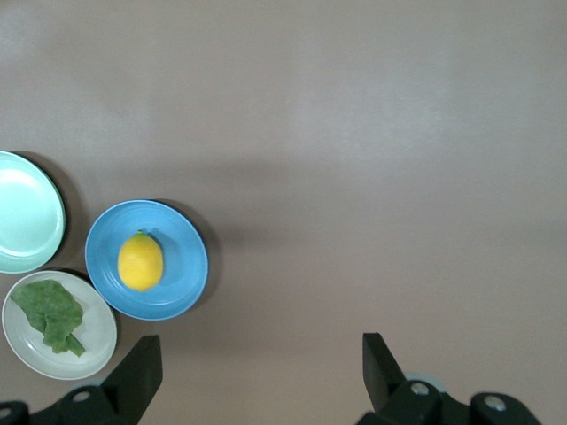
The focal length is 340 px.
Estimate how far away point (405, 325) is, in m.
0.549
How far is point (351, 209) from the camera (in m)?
0.524
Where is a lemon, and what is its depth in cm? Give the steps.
Pixel: (140, 257)
Edges: (140, 231), (140, 290)
Apparent span = 290 − 231 = 59 px
Actual span ≈ 8.8 cm
Depth = focal length × actual span / apparent span = 340 × 8.8 / 59 = 50.7 cm
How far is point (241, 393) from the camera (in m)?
0.596
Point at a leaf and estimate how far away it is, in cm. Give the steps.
Pixel: (54, 313)
Edges: (32, 282), (81, 351)
Apparent span = √((81 − 32)² + (351 − 282)²) = 85 px
Actual span ≈ 14.5 cm
Depth = focal length × actual span / apparent span = 340 × 14.5 / 85 = 58.0 cm
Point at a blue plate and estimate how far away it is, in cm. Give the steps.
Pixel: (178, 291)
Edges: (86, 260), (206, 260)
Apparent span = 206 − 86 = 120 px
Actual span ≈ 19.6 cm
Depth = focal length × actual span / apparent span = 340 × 19.6 / 120 = 55.5 cm
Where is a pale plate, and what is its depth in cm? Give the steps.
Pixel: (95, 332)
Edges: (16, 283), (101, 368)
Apparent span = √((101 − 16)² + (368 − 283)²) = 120 px
Actual span ≈ 19.9 cm
Depth = focal length × actual span / apparent span = 340 × 19.9 / 120 = 56.4 cm
